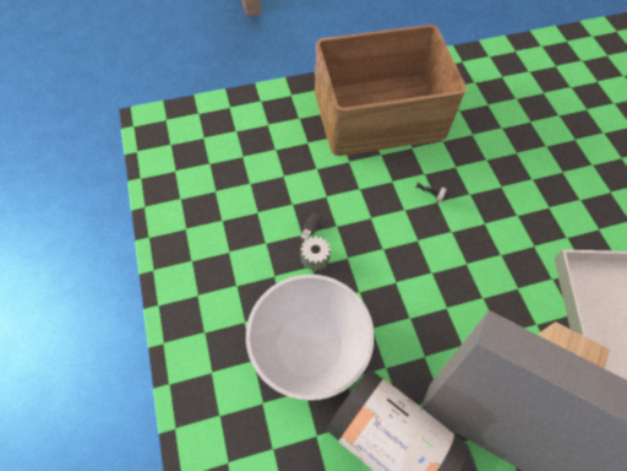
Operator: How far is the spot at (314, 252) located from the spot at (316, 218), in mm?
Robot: 39
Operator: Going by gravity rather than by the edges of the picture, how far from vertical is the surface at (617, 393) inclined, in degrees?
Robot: 77
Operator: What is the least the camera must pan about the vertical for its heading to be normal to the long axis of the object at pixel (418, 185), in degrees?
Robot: 28
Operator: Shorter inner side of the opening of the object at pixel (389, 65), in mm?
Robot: 111
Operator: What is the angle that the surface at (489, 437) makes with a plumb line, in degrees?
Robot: 13
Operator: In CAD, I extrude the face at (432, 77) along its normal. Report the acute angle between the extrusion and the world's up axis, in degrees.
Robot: 90
